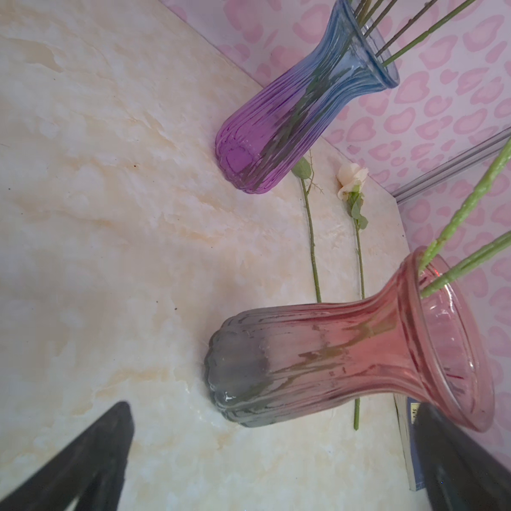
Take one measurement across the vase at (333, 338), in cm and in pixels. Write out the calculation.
Actual span ≈ 22.0 cm
Opposite edges: (212, 336), (481, 341)
Span in the image = √((481 - 212)² + (341 - 336)²) = 269 px
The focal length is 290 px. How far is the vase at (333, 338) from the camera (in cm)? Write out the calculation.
Depth = focal length × actual span / span in the image = 290 × 22.0 / 269 = 23.7 cm
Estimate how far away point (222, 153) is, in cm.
38.3
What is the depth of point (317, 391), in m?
0.21
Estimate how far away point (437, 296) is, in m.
0.20
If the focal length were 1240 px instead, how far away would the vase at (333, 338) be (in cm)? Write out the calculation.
Depth = focal length × actual span / span in the image = 1240 × 22.0 / 269 = 101.4 cm
